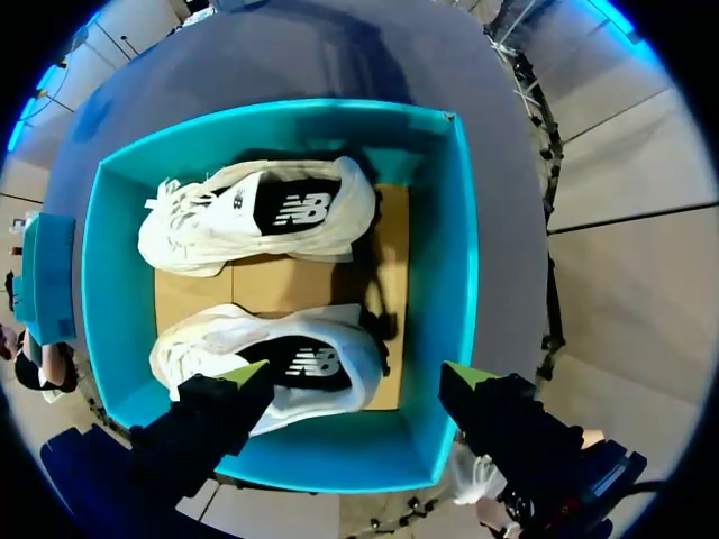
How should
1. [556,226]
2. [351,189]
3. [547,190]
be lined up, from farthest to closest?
[547,190] → [556,226] → [351,189]

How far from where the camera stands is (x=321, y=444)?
0.641 ft

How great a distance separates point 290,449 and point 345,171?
248 mm

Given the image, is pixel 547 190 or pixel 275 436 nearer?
pixel 275 436

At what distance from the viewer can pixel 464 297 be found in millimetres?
138

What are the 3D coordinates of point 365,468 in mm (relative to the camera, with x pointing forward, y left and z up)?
(160, -7, -172)

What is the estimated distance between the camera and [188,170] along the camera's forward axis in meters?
0.20

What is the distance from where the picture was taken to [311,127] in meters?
0.16

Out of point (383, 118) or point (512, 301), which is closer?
point (383, 118)

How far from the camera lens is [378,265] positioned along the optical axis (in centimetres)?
26.9

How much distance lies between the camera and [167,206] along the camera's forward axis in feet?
0.59

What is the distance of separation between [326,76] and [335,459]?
488mm

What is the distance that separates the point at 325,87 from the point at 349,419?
0.46 m

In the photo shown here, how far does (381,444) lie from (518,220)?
34.0 centimetres

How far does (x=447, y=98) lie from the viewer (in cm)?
27.8

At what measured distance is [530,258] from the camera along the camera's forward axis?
0.933ft

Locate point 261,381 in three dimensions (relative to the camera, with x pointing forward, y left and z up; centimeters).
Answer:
(8.9, 4.2, -4.6)

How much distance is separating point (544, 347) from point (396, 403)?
1412 millimetres

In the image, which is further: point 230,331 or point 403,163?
point 403,163

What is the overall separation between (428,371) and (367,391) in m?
0.07

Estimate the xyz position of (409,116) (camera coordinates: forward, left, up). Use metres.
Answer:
(0.139, -0.037, 0.113)

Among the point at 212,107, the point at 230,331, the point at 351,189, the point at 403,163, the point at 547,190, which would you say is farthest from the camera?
the point at 547,190

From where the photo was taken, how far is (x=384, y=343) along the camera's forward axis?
267 millimetres
